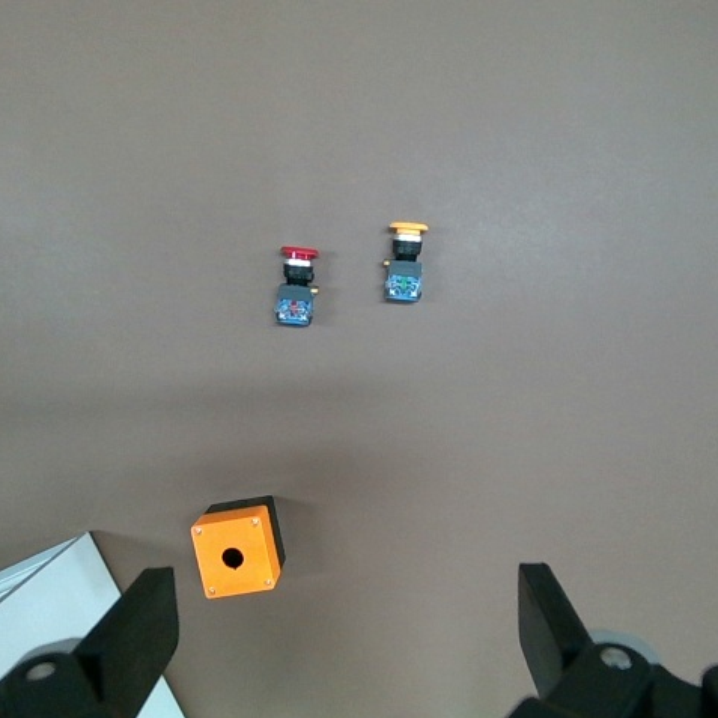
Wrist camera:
From the camera's view, does the red-capped button at (x=298, y=288) sit to the right or to the left of the orange-capped button at (x=408, y=264)?
left
Should the gripper move up or down in the image if it needs to get closer to the orange-capped button at (x=408, y=264)?
up
Considering only down and up in the image, which one backs the gripper off from the red-capped button at (x=298, y=288)?
down
